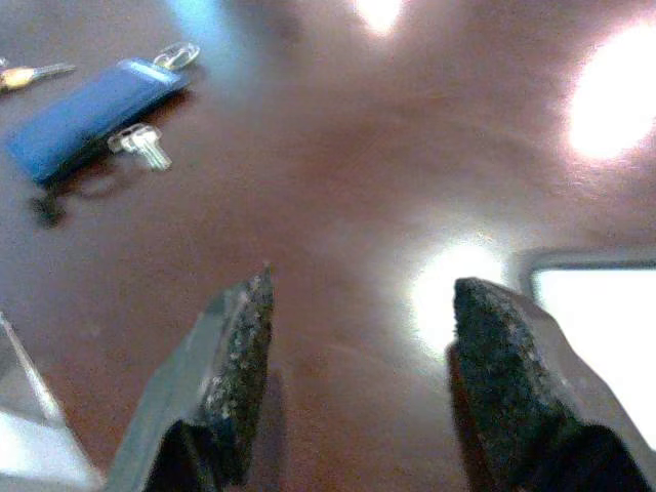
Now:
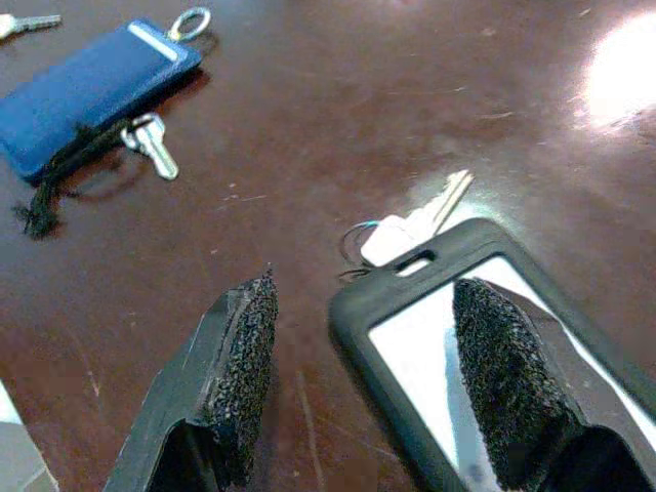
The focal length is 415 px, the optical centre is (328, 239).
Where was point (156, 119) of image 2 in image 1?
[150, 128]
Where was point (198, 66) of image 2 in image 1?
[187, 86]
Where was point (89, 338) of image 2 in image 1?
[87, 294]
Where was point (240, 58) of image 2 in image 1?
[224, 79]
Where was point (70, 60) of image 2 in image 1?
[79, 92]
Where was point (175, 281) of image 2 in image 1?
[164, 244]
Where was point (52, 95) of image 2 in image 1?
[63, 118]
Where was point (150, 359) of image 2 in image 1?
[139, 303]
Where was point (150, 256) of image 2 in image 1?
[142, 229]
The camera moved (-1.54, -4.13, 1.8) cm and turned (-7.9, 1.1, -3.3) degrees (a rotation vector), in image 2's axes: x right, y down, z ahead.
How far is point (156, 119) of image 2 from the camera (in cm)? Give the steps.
In image 1: (150, 128)
Lens distortion: small
Corrected for the turn = (150, 128) rotated by (7.9, -1.1, 3.3) degrees = (140, 51)
Disparity in y = 51 - 119 = -68 px
Pixels from centre = 51 - 239 = -188 px
Depth = (focal length × move down - pixels from centre × move ahead) / disparity = (415 × (-4.13) - (-188) × 1.8) / (-68) = (-1713.95 - (-338.4)) / (-68) = -1375.55 / (-68) = 20.2 cm
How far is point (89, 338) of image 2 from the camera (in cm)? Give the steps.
In image 1: (87, 294)
Lens distortion: small
Corrected for the turn = (87, 294) rotated by (7.9, -1.1, 3.3) degrees = (77, 223)
Disparity in y = 223 - 338 = -115 px
Pixels from centre = 223 - 239 = -16 px
Depth = (focal length × move down - pixels from centre × move ahead) / disparity = (415 × (-4.13) - (-16) × 1.8) / (-115) = (-1713.95 - (-28.8)) / (-115) = -1685.15 / (-115) = 14.7 cm
